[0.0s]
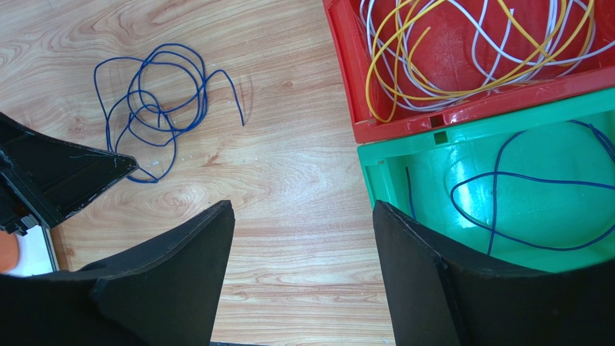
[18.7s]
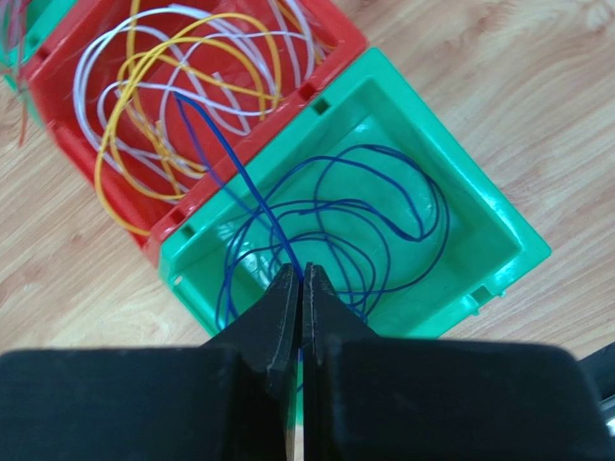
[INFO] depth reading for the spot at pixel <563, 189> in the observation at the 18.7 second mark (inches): 9.7
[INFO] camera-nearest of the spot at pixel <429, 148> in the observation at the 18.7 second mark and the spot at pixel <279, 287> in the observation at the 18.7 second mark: spot at pixel <279, 287> in the observation at the 18.7 second mark
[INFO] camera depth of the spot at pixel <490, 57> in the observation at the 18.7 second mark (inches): 9.7
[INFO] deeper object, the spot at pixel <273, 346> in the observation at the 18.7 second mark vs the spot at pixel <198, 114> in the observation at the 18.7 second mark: spot at pixel <198, 114> in the observation at the 18.7 second mark
